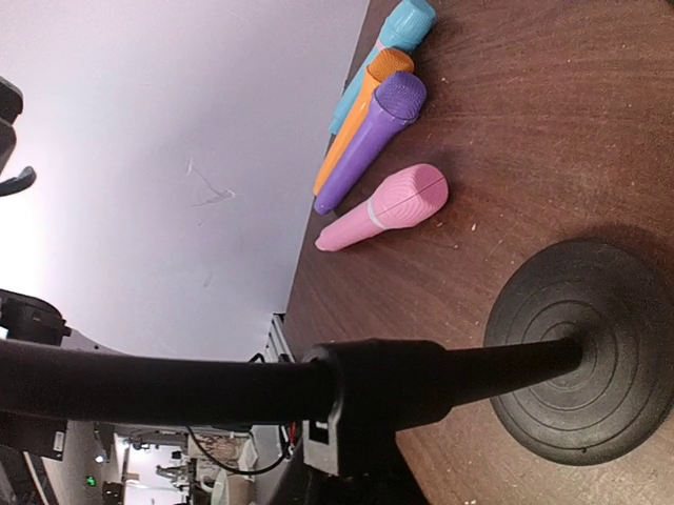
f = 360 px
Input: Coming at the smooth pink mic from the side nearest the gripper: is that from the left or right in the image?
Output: left
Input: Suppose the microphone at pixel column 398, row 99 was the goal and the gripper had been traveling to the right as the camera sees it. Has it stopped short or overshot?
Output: stopped short
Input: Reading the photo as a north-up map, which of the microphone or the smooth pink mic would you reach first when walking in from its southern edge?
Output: the smooth pink mic
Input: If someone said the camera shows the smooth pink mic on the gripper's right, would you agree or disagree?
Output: agree
